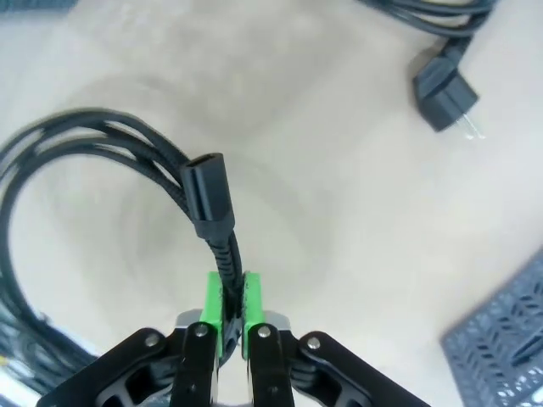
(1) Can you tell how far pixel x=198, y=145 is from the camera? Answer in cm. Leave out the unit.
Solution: 18.3
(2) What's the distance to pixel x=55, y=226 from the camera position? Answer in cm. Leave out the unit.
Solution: 20.8
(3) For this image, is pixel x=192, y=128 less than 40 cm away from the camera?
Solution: Yes
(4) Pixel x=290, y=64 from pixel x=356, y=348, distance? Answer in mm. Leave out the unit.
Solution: 267
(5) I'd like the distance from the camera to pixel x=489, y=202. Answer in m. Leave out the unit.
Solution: 0.208
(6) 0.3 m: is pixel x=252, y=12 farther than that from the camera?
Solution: No
